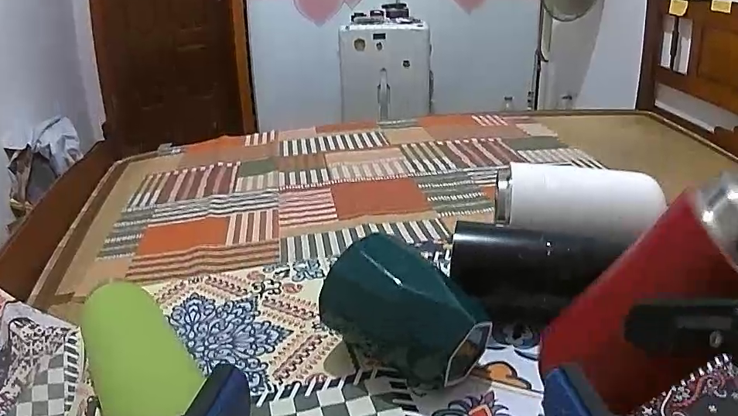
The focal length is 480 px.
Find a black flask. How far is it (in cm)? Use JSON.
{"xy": [522, 259], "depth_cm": 29.6}
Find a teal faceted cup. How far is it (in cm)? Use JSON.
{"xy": [398, 321], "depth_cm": 25.6}
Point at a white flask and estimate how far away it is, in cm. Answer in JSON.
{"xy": [584, 197], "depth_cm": 33.6}
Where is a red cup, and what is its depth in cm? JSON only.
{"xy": [639, 275], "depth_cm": 16.2}
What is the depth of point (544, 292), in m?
0.295
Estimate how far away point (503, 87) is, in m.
2.324
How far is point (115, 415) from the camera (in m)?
0.187
